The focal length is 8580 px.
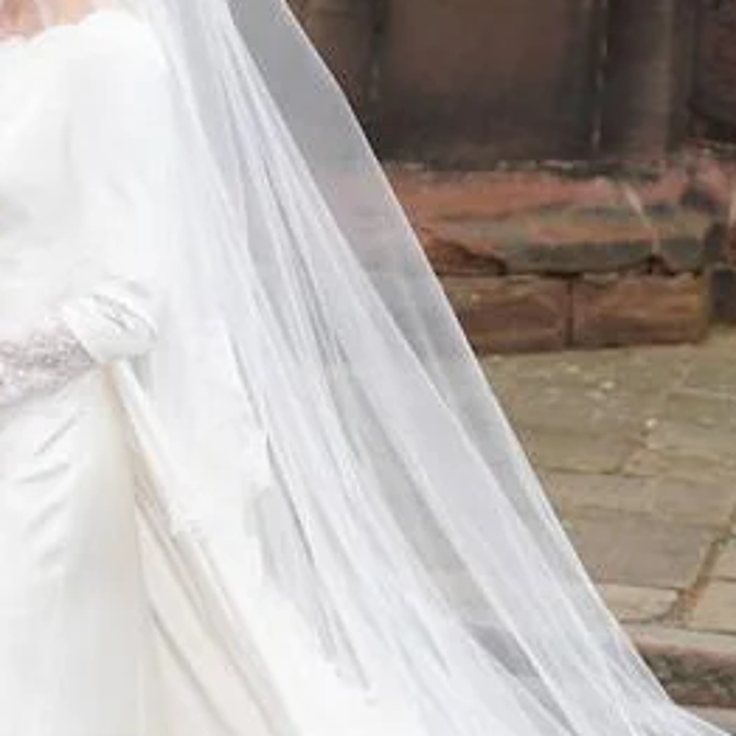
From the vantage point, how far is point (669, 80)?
2608cm

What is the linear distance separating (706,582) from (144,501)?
9017 millimetres

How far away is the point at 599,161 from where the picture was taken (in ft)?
84.6

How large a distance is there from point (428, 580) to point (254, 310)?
0.54 metres

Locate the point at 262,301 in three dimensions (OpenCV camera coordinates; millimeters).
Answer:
(-142, -89, 11533)

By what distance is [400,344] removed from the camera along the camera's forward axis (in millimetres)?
11971

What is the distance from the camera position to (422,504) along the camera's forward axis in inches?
471

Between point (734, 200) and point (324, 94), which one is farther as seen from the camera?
point (734, 200)

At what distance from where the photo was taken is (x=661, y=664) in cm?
1903

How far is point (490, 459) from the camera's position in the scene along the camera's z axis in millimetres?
12266

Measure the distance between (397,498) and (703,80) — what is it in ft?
48.8

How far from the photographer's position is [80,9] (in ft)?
36.6

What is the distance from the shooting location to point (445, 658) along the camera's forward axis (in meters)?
11.7

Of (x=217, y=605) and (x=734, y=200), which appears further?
(x=734, y=200)

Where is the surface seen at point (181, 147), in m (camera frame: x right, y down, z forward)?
(-0.25, -0.29, 11.33)

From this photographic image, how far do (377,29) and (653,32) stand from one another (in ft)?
3.76

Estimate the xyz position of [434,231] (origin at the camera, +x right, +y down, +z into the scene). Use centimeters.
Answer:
(19, -40, 2518)

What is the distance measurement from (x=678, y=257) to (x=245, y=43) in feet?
46.1

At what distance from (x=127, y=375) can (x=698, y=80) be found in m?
15.6

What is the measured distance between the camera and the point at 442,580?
38.8 ft
